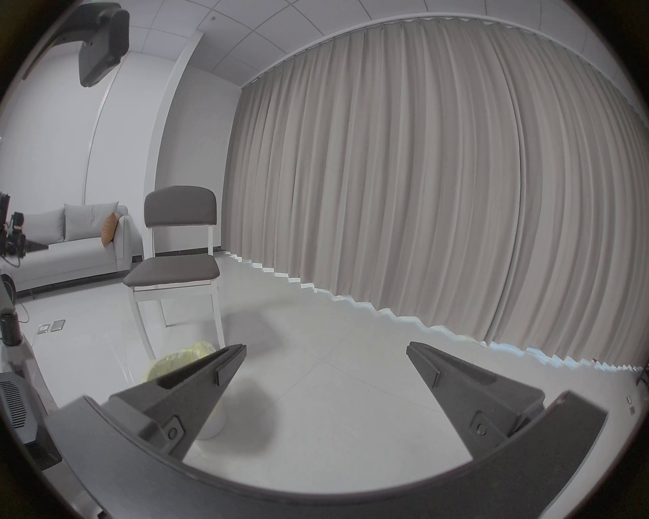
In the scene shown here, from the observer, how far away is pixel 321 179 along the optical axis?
61.05 inches

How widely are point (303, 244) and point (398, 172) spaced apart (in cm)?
101.8

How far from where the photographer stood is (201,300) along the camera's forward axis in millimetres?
1157

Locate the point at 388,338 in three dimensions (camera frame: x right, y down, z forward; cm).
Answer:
(40.3, 49.4, 99.8)

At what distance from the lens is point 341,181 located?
143.8 centimetres

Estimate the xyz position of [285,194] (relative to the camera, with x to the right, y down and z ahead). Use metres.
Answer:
(-0.410, -0.688, 1.792)

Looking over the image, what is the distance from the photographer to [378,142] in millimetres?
1159

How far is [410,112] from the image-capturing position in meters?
0.992

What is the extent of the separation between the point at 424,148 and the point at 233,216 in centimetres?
247.7

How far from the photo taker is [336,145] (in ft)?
4.527

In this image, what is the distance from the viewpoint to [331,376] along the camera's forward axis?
70.0 cm

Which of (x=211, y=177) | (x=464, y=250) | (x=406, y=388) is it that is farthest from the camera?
(x=211, y=177)

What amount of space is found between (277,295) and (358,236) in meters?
0.845

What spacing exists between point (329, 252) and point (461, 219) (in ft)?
3.466

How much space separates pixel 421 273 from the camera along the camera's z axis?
1136mm

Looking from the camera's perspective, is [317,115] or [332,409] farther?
[317,115]

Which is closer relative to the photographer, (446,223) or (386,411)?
(386,411)

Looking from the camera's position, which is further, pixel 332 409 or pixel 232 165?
pixel 232 165

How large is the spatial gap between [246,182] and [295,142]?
0.890 m

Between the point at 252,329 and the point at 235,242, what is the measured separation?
1.828 metres

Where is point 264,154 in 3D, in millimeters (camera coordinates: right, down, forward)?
(-747, -1298, 1929)

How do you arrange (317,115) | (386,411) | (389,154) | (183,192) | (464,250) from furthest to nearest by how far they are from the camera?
1. (317,115)
2. (389,154)
3. (464,250)
4. (183,192)
5. (386,411)

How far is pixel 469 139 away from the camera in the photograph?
79.9 centimetres
